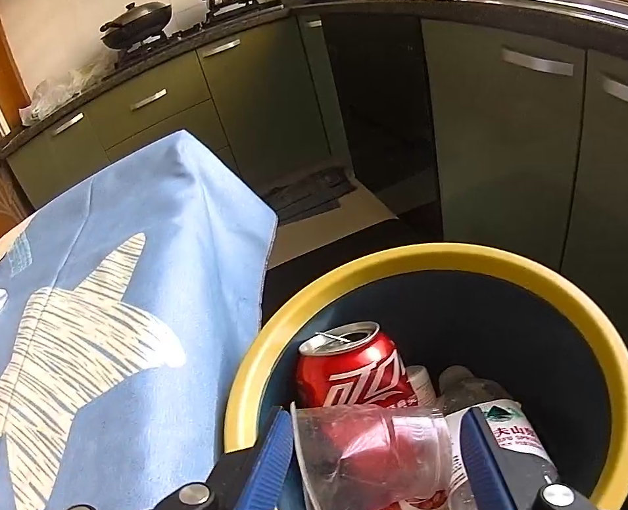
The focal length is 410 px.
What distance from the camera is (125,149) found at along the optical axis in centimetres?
145.2

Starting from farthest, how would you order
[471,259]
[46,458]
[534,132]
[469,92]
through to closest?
1. [469,92]
2. [534,132]
3. [471,259]
4. [46,458]

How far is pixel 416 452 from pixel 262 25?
156.4cm

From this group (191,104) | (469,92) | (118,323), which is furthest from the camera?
(191,104)

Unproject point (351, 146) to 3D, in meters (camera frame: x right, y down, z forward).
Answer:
(0.128, -0.399, 1.447)

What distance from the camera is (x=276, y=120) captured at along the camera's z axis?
160.2 cm

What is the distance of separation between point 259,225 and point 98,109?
1.305m

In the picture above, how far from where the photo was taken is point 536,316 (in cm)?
23.6

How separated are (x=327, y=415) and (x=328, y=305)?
0.306ft

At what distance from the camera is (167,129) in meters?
1.472

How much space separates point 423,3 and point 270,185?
1.184 metres

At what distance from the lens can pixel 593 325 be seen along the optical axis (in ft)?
0.631

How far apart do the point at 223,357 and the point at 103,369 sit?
0.089 meters

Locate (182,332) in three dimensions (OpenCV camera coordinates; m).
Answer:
(-0.080, 0.044, 0.231)

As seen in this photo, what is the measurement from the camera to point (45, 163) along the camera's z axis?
1339 mm

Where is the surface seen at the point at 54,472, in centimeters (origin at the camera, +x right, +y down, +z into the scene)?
(-14.6, 10.6, 16.1)

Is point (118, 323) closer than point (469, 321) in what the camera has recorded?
Yes

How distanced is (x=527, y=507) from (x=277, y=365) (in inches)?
7.98

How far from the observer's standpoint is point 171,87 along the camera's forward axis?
1.393 meters

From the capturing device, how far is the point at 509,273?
0.812 ft

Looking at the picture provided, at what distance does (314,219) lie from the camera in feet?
5.163

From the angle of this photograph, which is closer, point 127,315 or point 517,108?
point 127,315
